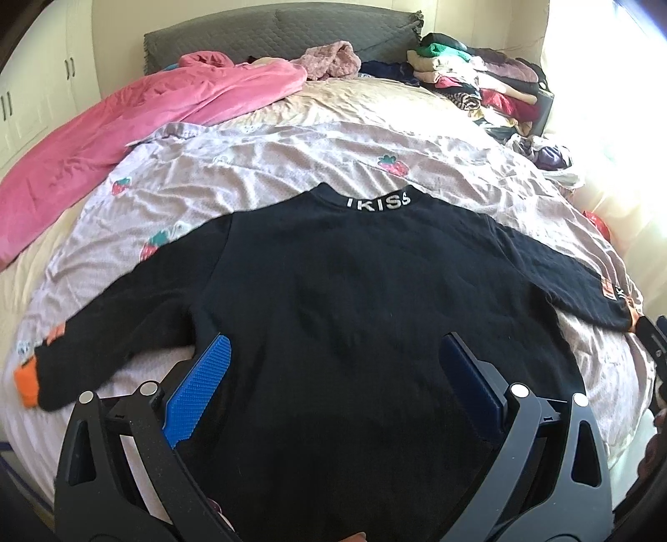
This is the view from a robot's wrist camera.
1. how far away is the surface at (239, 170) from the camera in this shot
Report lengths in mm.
roughly 378 millimeters
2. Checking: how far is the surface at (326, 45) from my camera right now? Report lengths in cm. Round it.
roughly 132 centimeters
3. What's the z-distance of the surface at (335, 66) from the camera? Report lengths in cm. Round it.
roughly 121 centimeters
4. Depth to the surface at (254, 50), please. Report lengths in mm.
roughly 1302 millimeters
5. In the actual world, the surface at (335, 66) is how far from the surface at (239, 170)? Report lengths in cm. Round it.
roughly 135 centimeters
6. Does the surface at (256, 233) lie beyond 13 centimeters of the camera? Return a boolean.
true
